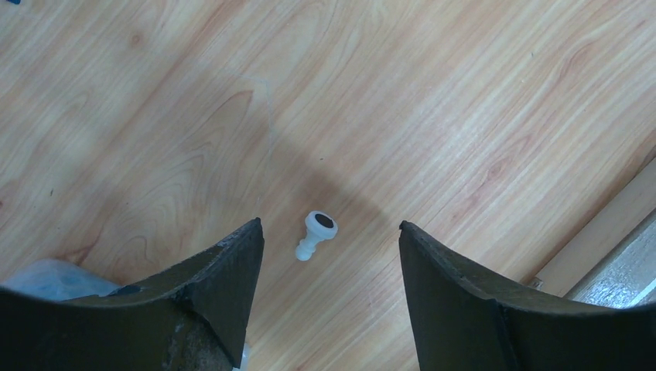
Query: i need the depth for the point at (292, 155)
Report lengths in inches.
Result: ~6.2 in
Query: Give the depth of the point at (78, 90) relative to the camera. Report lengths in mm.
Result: ~149 mm
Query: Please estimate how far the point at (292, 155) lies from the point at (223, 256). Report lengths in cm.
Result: ~6.9 cm
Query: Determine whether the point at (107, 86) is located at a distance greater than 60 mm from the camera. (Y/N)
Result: Y
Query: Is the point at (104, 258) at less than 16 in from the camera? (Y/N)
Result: Y
